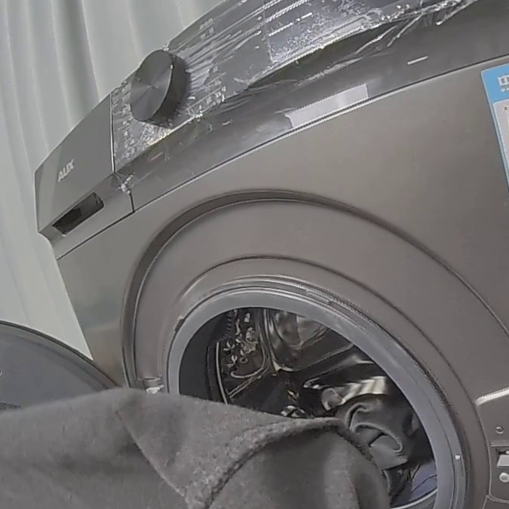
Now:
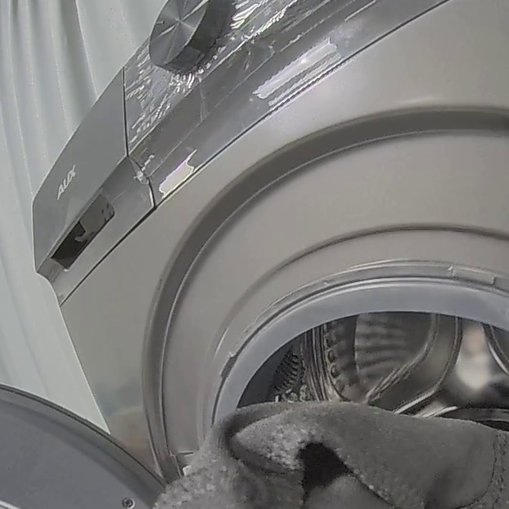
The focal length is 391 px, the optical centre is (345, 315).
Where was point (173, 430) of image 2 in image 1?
[140, 359]
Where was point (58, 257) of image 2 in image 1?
[58, 225]
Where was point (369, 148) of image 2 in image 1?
[267, 208]
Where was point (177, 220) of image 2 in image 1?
[147, 224]
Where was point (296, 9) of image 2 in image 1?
[226, 103]
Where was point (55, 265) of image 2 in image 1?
[55, 230]
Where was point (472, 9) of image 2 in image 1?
[334, 129]
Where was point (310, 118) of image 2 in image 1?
[233, 180]
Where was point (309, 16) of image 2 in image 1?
[234, 109]
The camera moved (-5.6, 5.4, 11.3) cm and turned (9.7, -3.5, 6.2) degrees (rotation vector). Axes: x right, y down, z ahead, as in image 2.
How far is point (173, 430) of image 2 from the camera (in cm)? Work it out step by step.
Same point in image 1: (140, 359)
Lens distortion: too large to triangulate
Depth by eye: about 30.5 cm
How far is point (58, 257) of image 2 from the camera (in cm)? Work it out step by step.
Same point in image 1: (58, 225)
Lens distortion: too large to triangulate
Depth by eye: about 31.8 cm
